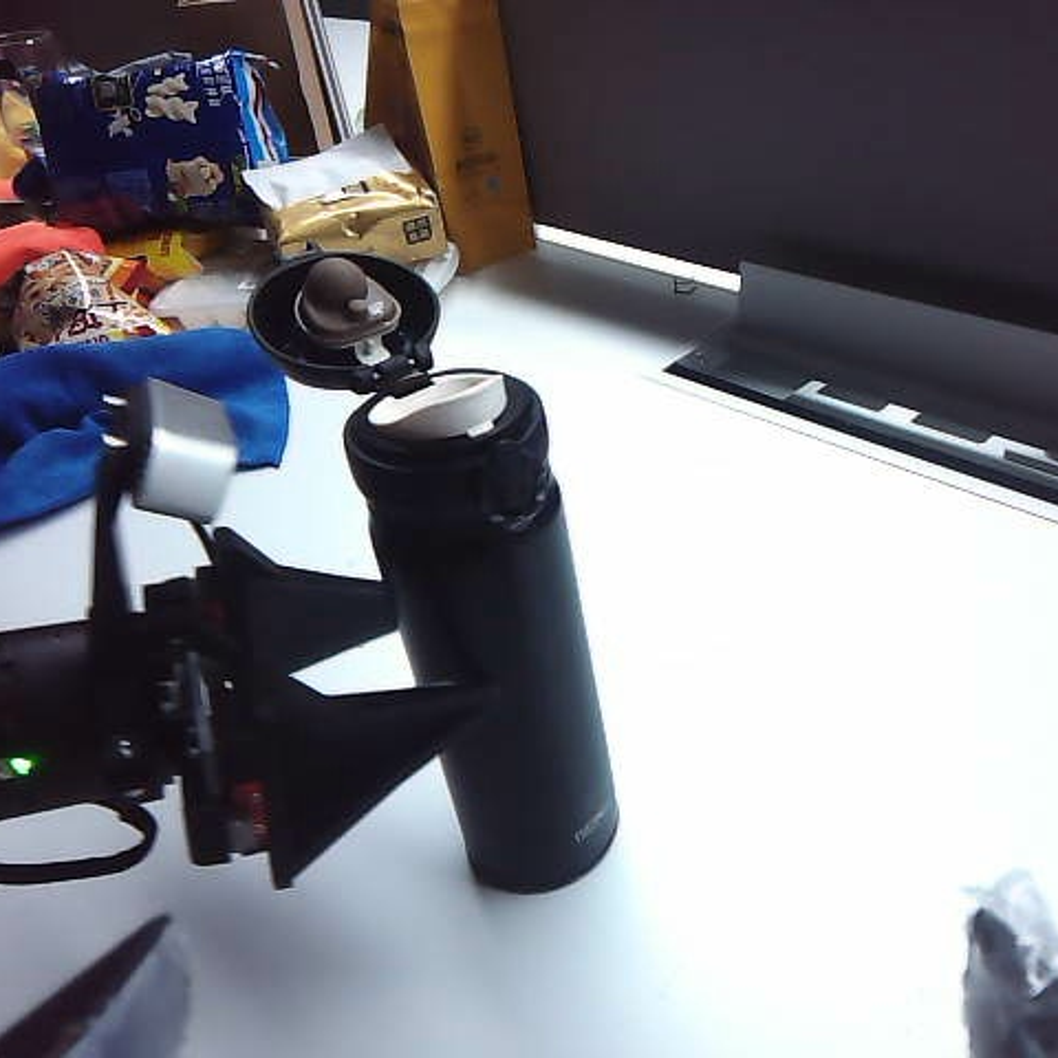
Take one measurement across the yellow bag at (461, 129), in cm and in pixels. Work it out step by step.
Physical size ≈ 11.2 cm
Opposite edges: (395, 141), (516, 120)
Apparent size = √((516 − 395)² + (141 − 120)²) = 123 px
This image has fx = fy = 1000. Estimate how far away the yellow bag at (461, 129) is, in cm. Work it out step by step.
Distance = focal length × physical size ÷ apparent size = 1000 × 11.2 ÷ 123 = 91.1 cm
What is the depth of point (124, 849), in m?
0.431
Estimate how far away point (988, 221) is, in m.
0.654
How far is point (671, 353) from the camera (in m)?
0.779
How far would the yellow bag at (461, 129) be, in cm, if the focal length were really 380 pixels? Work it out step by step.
Distance = focal length × physical size ÷ apparent size = 380 × 11.2 ÷ 123 = 34.6 cm
